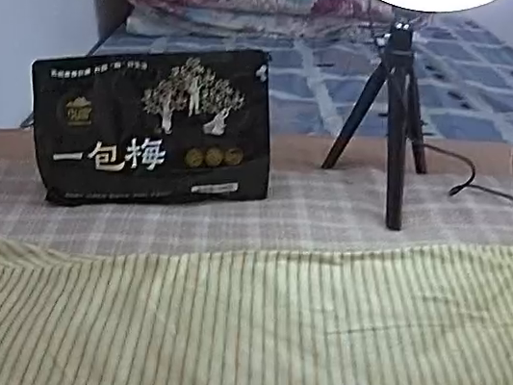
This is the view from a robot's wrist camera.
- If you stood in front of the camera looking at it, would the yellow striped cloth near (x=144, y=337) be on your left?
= no
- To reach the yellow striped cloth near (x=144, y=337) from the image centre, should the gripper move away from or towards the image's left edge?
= towards
